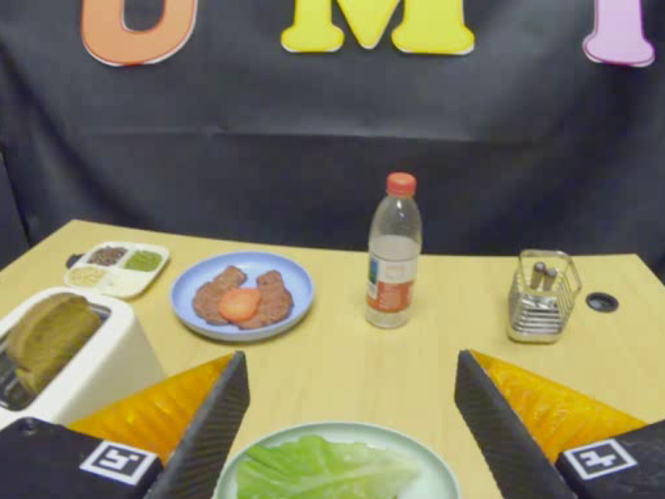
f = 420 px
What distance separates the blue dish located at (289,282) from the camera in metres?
0.641m.
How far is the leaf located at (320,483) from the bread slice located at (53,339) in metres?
0.262m.
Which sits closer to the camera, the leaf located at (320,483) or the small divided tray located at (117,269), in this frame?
The leaf.
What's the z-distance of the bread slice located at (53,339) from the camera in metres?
0.268m.
